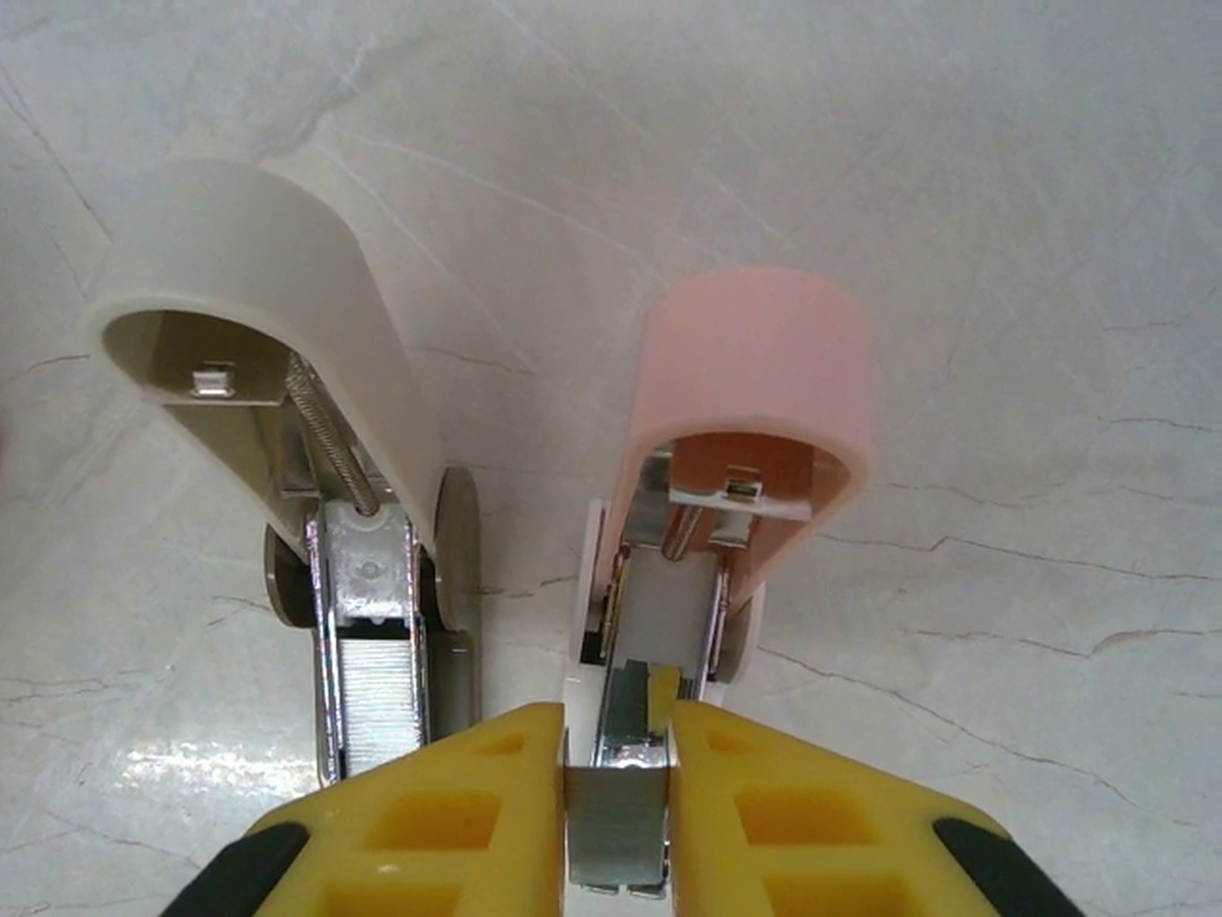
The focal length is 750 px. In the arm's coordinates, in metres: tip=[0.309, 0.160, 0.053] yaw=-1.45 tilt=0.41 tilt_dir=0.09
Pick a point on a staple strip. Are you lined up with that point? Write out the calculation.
Staple strip: pixel (617, 841)
Where the gripper would land: (611, 692)
Error right in the picture ≈ 0.000 m
Error up in the picture ≈ -0.013 m
Picture right, in the arm's axes = (cos(yaw), sin(yaw)) = (cos(-1.45), sin(-1.45)) = (0.121, -0.993)
Picture up, in the arm's axes = (-sin(yaw), cos(yaw)) = (0.993, 0.121)
Move = error right · picture right + error up · picture up = 0.000 · (0.121, -0.993) + (-0.013) · (0.993, 0.121) = (-0.013, -0.002) m
Goal = tip + move = (0.309, 0.160) + (-0.013, -0.002) = (0.296, 0.158) m
Distance to move = √((-0.013)² + (-0.002)²) = 0.013 m
Lined up (within 0.02 m)? 0.013 < 0.02, so yes
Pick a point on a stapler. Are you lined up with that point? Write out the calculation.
Stapler: pixel (745, 411)
Where the gripper would land: (611, 692)
Error right in the picture ≈ 0.010 m
Error up in the picture ≈ 0.040 m
Picture right, in the arm's axes = (cos(yaw), sin(yaw)) = (cos(-1.45), sin(-1.45)) = (0.121, -0.993)
Picture up, in the arm's axes = (-sin(yaw), cos(yaw)) = (0.993, 0.121)
Move = error right · picture right + error up · picture up = 0.010 · (0.121, -0.993) + 0.040 · (0.993, 0.121) = (0.041, -0.005) m
Goal = tip + move = (0.309, 0.160) + (0.041, -0.005) = (0.350, 0.155) m
Distance to move = √(0.041² + (-0.005)²) = 0.041 m
Lined up (within 0.02 m)? 0.041 ≥ 0.02, so no
